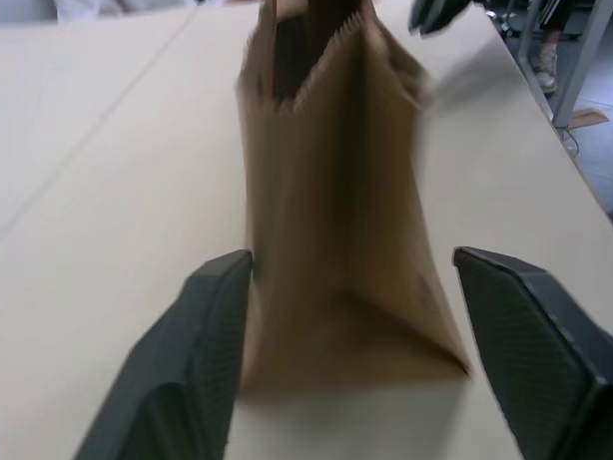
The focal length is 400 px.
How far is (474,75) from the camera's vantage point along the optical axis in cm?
32.8

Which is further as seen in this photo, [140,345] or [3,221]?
[3,221]

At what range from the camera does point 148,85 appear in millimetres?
380

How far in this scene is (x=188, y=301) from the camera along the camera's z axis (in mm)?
70

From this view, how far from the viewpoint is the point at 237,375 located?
7.8 centimetres

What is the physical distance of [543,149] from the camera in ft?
0.836

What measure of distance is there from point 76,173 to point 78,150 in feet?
0.106

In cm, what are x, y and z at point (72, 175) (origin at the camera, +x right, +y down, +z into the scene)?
(-17.1, -4.0, 28.7)

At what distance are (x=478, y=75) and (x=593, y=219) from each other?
6.80 inches

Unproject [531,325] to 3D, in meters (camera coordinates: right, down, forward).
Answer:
(0.039, 0.017, 0.067)

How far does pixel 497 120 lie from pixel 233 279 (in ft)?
0.884

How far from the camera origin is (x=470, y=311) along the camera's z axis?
0.093 metres

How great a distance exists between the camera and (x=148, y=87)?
37.7 centimetres

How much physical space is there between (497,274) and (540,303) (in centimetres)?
1.4

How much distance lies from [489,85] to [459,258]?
273 mm

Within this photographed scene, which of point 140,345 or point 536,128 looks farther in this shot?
point 536,128

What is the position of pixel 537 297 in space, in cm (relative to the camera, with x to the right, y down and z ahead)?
(4.0, 1.2, 6.7)

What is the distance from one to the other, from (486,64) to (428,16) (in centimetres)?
7.4

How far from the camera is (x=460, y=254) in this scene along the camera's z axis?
3.90 inches

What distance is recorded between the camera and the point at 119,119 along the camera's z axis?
1.107ft
